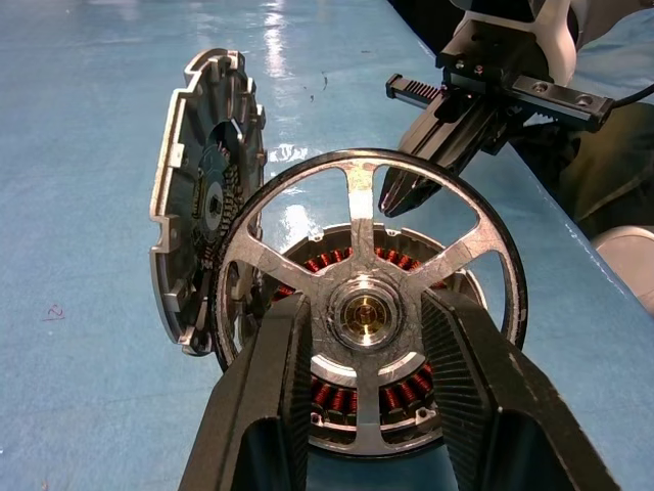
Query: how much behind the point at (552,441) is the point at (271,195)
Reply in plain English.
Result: My estimate is 4.8 cm.
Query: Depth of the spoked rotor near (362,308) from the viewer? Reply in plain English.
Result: Close to 9.9 cm.
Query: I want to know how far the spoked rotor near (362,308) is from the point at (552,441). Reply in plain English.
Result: Approximately 5.1 cm.
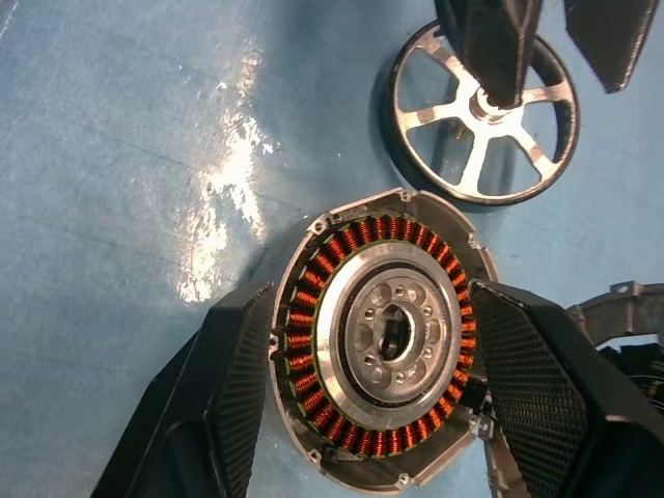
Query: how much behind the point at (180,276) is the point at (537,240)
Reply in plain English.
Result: My estimate is 7.7 cm.
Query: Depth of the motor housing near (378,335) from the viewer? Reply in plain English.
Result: Close to 13.6 cm.
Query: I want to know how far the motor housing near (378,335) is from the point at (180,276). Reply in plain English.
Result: Approximately 6.9 cm.
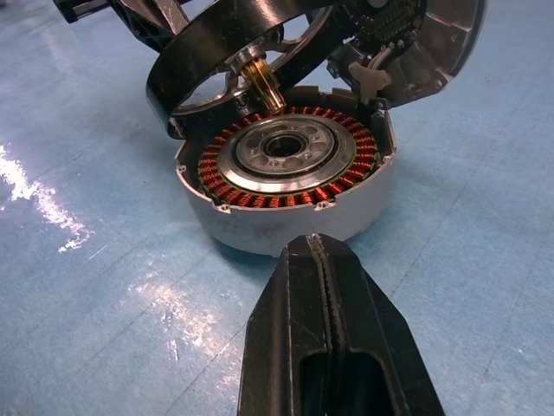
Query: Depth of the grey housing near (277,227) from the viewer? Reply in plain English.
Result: Close to 12.8 cm.
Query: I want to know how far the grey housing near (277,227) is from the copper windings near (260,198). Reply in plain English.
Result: Approximately 1.6 cm.
